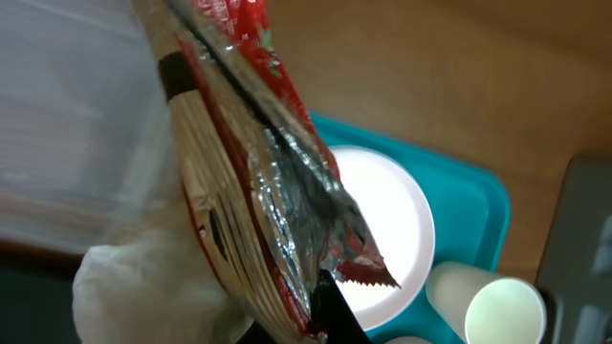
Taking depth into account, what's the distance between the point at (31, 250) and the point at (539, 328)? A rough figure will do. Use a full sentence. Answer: Between the point at (31, 250) and the point at (539, 328), the distance is 47 cm.
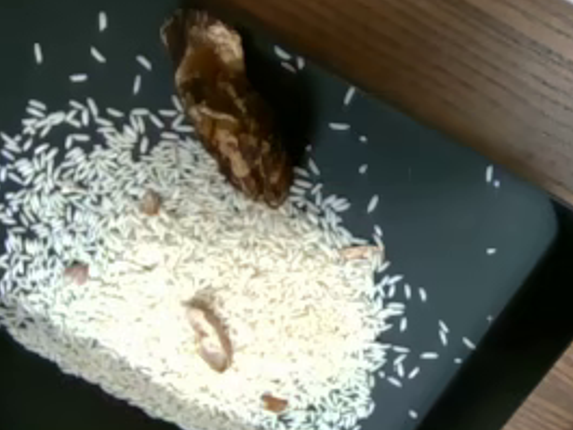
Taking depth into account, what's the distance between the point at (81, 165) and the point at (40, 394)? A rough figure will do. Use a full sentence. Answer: Between the point at (81, 165) and the point at (40, 394), the distance is 10 cm.
